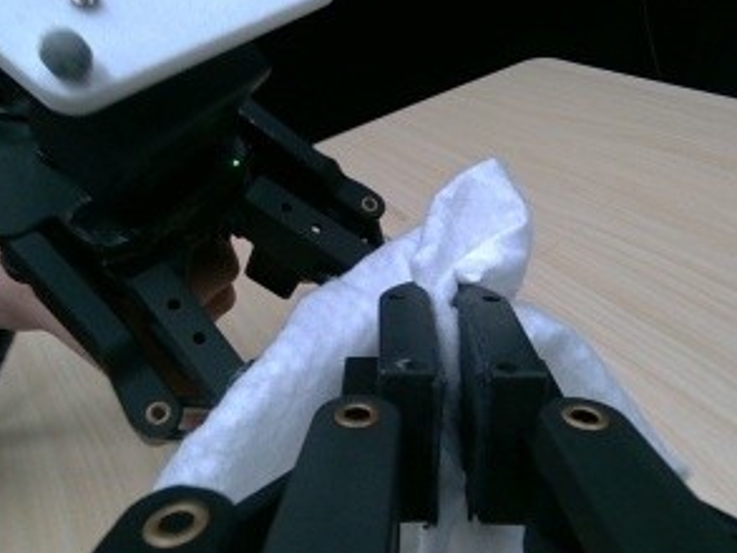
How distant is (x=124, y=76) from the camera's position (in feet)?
0.289

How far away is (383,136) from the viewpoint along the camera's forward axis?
1.698ft

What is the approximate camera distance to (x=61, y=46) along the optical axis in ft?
0.282

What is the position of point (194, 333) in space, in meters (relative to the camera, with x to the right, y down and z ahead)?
(-0.041, 0.014, 0.131)

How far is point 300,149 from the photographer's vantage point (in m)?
0.158

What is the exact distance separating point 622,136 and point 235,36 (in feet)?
1.375

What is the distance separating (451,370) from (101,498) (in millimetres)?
225

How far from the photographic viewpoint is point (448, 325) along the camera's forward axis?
9.3cm

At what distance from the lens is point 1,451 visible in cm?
28.1

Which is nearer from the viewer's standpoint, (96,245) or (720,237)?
(96,245)

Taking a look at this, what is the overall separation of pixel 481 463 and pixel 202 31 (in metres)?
0.084

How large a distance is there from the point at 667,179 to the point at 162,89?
0.371m

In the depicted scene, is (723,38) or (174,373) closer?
(174,373)

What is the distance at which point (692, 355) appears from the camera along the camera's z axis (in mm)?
256

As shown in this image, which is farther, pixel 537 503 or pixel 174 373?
pixel 174 373

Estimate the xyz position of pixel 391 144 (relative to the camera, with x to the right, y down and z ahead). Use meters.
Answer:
(0.021, -0.120, 0.501)

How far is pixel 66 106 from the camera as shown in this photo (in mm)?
86

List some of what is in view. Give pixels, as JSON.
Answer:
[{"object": "white wipe", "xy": [474, 222]}]
